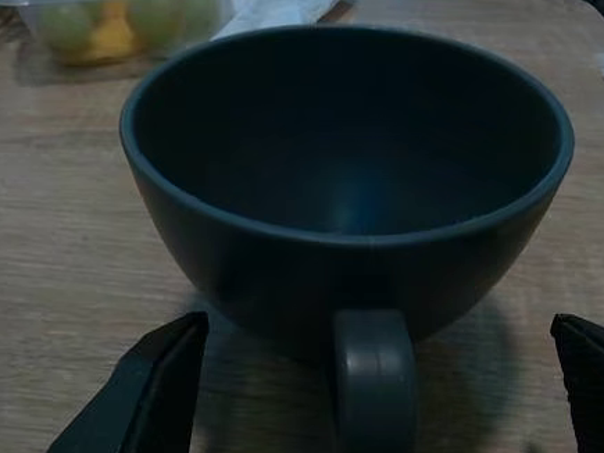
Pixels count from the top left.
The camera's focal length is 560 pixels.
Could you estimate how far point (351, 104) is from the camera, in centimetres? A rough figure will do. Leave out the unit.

17

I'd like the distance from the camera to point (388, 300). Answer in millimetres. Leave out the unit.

98

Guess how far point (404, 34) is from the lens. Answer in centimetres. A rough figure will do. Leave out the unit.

16

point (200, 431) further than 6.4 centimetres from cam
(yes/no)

Yes

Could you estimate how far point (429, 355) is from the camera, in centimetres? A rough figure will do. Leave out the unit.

16

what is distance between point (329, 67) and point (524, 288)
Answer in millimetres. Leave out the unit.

94

